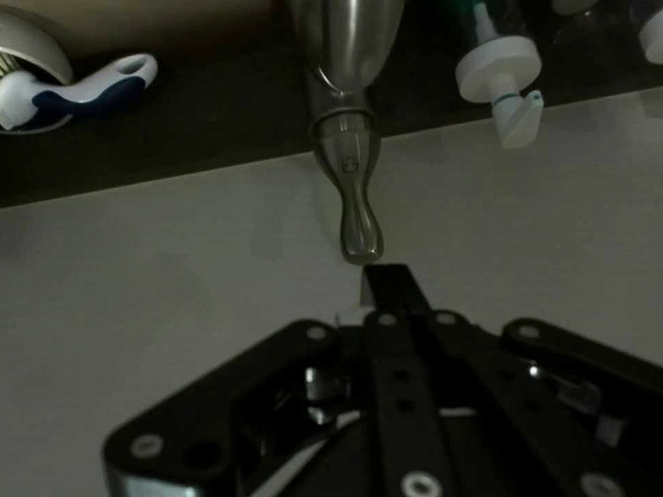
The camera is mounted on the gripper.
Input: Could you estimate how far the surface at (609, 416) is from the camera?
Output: Maybe 4.3in.
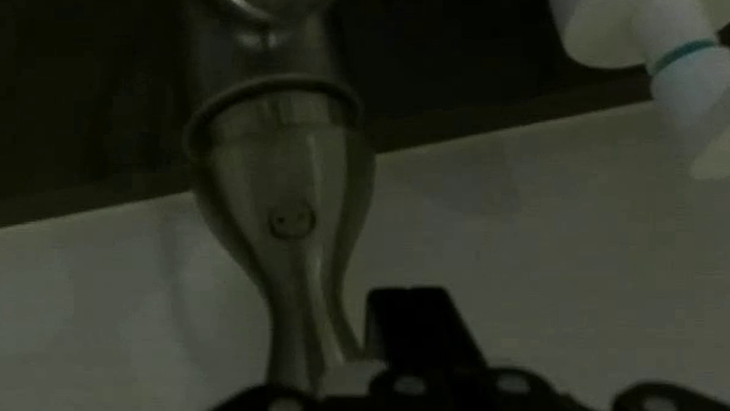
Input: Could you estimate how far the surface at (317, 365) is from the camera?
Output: Maybe 7.8in.
